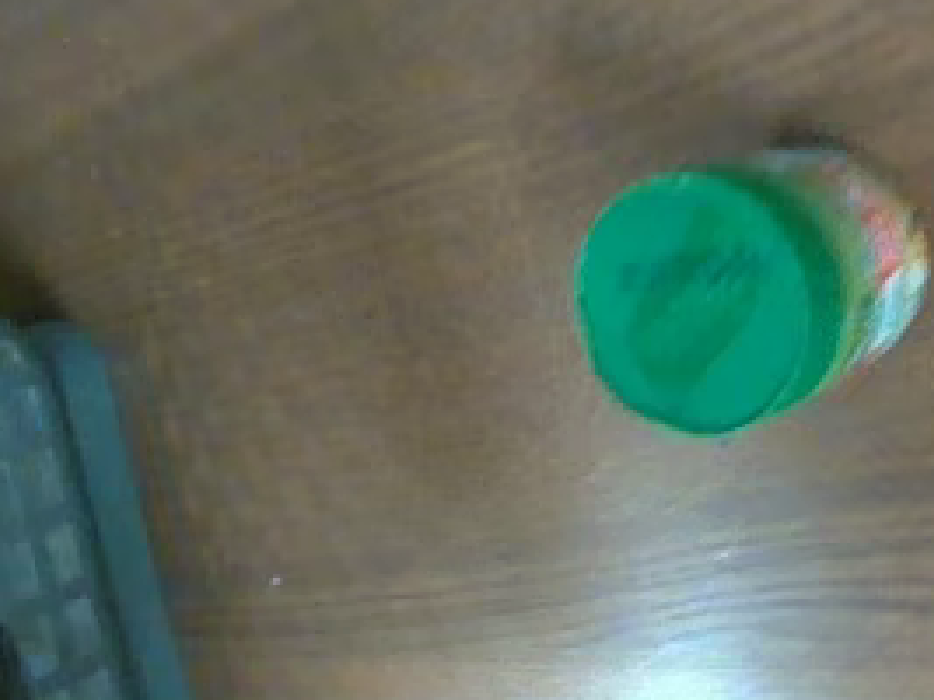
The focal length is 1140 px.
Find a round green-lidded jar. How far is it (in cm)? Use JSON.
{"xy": [753, 260], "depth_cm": 26.4}
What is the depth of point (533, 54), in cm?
39.7
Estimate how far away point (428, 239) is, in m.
0.440
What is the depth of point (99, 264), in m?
0.575
